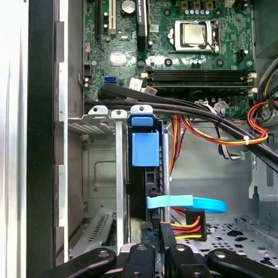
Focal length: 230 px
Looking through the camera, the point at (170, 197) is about 6.6 inches away.
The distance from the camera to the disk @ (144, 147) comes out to 7.0 inches.
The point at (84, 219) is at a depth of 12.4 inches.
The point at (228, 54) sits 13.0 inches from the camera.
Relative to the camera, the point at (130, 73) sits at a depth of 12.8 inches.
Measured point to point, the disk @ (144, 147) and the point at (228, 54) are 9.3 inches apart.
